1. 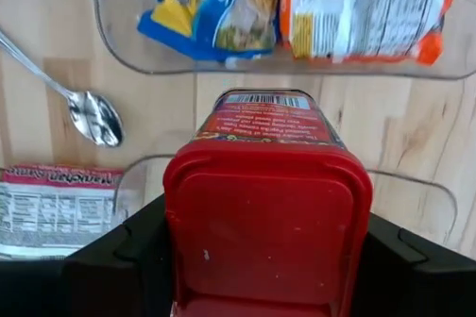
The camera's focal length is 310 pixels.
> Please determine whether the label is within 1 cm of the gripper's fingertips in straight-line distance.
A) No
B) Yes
A)
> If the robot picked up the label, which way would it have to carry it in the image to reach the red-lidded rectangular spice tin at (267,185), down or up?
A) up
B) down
B)
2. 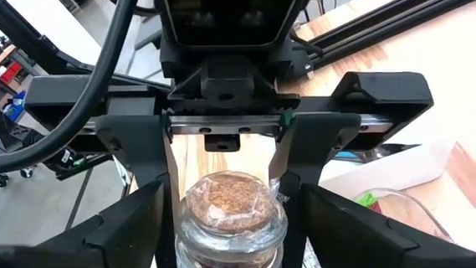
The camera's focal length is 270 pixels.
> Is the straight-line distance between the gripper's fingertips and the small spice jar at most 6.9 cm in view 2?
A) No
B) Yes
B)
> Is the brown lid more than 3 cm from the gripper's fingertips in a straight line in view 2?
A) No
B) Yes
A)
